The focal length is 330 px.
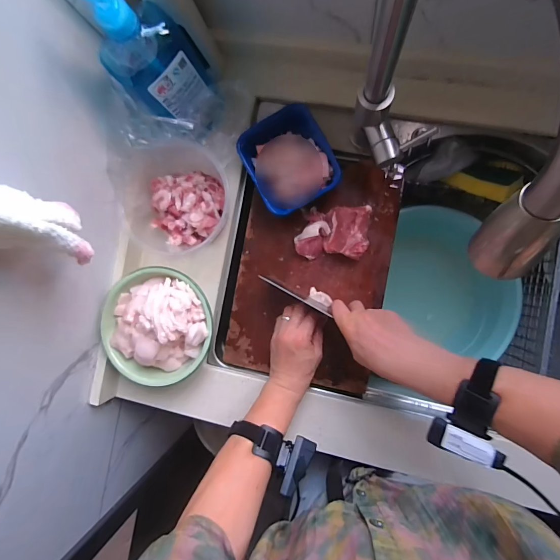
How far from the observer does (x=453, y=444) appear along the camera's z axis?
0.34 meters

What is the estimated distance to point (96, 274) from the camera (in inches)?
20.21

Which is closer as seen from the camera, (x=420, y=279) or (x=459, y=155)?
(x=459, y=155)

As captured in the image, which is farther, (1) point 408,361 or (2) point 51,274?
(2) point 51,274

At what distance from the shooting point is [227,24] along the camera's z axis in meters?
0.46

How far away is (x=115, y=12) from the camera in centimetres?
32.9

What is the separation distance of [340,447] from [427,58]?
608 millimetres

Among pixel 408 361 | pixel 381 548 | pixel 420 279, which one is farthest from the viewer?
pixel 420 279

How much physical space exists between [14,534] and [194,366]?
0.31 metres

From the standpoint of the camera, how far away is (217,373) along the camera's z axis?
0.56m

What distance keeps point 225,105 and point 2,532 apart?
2.109 feet

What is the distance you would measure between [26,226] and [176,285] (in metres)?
0.22

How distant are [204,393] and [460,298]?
51.1 centimetres

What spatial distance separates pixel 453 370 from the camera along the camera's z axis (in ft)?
1.14

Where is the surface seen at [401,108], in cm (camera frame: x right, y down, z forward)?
(20.6, -29.1, 53.7)

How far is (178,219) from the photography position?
52.0 cm

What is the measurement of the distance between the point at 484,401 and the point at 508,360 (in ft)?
1.25

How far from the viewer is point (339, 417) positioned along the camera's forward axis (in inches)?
20.65

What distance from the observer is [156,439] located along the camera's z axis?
83.4 cm

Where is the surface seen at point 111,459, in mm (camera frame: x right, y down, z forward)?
(-320, 340, 654)

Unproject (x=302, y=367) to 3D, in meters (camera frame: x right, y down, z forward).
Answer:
(0.033, 0.122, 0.465)

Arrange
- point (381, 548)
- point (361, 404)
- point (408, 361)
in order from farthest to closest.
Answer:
point (361, 404) > point (408, 361) > point (381, 548)

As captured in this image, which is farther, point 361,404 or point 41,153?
point 361,404
